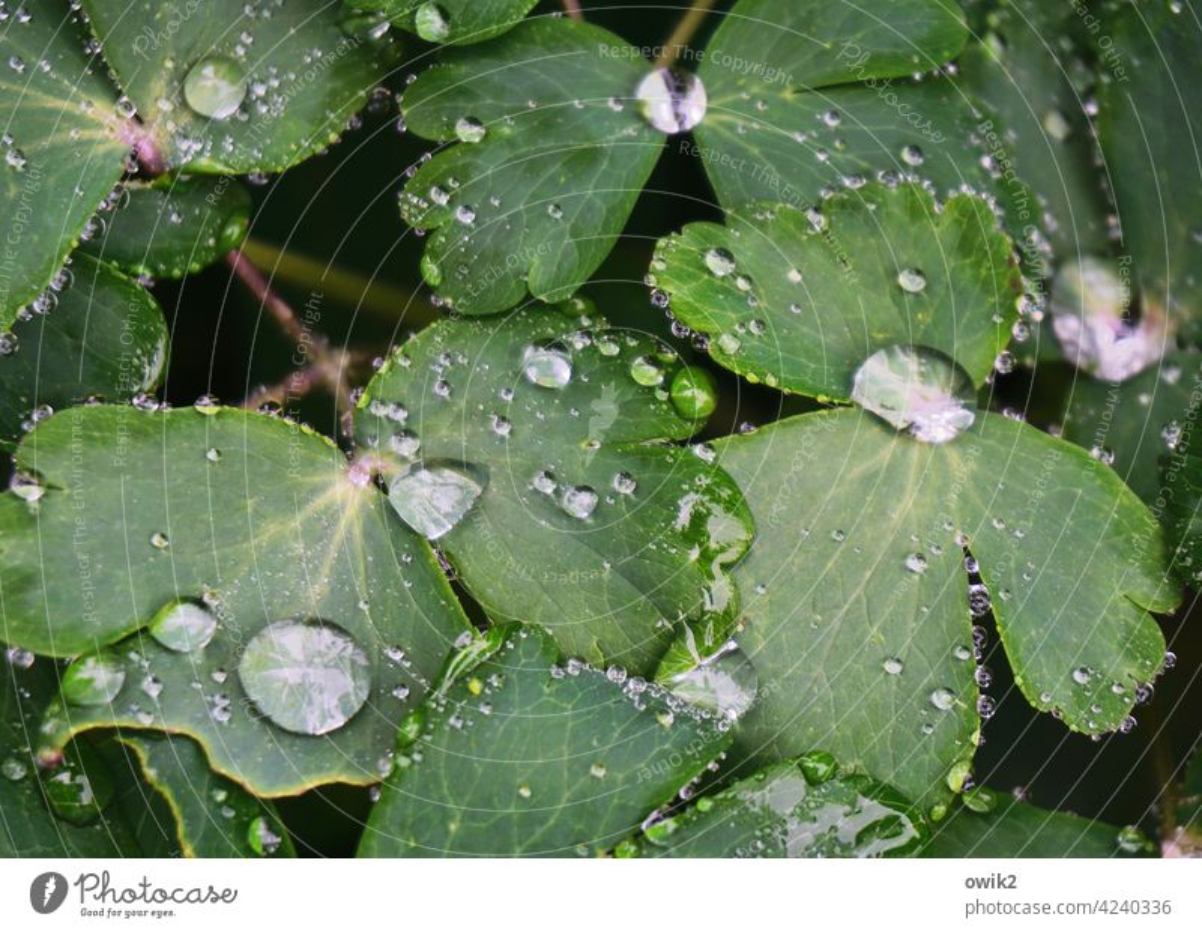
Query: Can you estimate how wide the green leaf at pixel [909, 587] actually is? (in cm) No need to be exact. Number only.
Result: 3
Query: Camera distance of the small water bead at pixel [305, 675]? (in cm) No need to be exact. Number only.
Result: 8
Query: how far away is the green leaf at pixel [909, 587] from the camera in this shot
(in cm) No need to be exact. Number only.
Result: 8
